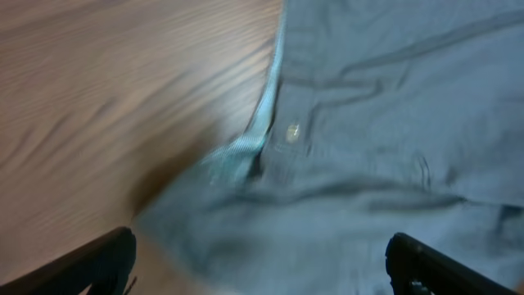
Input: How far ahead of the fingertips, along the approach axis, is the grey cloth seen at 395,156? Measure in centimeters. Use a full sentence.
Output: For the fingertips to be even with the grey cloth seen at 395,156, the arm must advance 22.7 centimeters.
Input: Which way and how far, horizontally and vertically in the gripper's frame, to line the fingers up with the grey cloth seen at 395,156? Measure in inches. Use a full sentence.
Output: To center the grey cloth seen at 395,156 on the tool axis, the gripper moves 6.7 inches to the right and 3.4 inches down.
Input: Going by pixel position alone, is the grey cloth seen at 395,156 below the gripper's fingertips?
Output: No.
